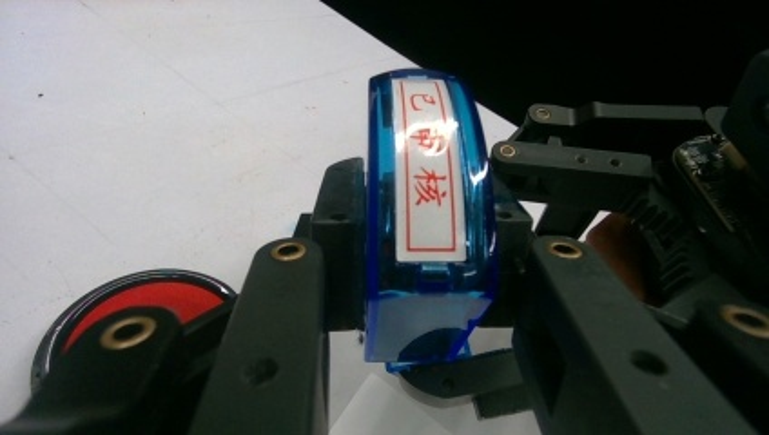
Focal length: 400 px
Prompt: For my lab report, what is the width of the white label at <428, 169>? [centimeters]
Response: 1.3 centimeters

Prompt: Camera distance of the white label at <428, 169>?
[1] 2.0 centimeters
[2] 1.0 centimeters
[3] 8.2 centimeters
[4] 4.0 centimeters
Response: 3

